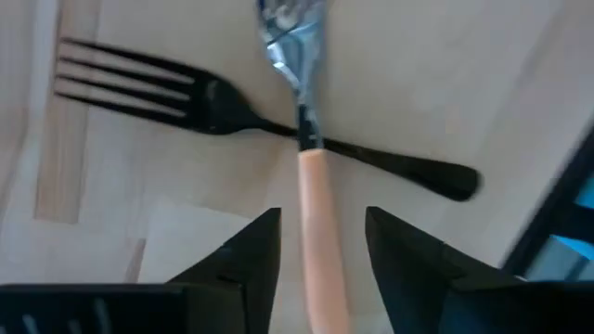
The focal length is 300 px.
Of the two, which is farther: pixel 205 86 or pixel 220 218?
pixel 220 218

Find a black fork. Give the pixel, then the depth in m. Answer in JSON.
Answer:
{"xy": [213, 97], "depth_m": 0.117}

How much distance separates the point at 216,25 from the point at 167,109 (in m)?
0.04

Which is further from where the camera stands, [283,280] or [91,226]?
[283,280]

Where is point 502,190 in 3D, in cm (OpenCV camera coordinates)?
(10.6, 1.1, 15.6)

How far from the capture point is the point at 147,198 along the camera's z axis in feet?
0.42

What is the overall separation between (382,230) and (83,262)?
13.3 cm

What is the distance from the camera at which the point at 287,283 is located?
0.512 ft

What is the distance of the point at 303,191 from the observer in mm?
129

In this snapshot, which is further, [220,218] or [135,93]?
[220,218]

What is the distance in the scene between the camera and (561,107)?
0.14 meters

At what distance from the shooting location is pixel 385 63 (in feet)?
0.41

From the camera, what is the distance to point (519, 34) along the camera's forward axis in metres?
0.13

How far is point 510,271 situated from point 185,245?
183 millimetres

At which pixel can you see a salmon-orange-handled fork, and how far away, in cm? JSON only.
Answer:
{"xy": [318, 231], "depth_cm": 13.3}

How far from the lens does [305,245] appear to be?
137 mm

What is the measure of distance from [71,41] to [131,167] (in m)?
0.05

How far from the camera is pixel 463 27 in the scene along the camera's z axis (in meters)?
0.12

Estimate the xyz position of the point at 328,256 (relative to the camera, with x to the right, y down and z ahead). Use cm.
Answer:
(1.3, 3.9, 13.7)
